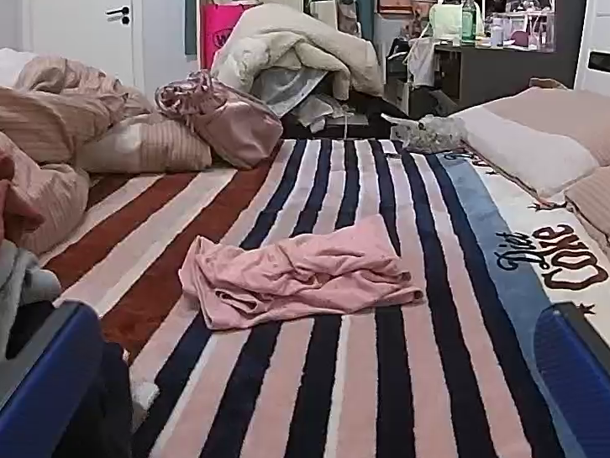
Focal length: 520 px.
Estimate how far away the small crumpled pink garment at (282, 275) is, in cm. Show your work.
Physical size ≈ 26.9 cm
Edges: (182, 288), (401, 260)
Size in pixels = sqrt((401 - 182)^2 + (288 - 260)^2) = 221 px
Distance = focal length * physical size / size in pixels = 520 * 26.9 / 221 = 63.3 cm
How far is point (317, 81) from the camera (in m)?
2.009
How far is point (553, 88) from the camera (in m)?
1.535
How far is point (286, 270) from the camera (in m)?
0.624
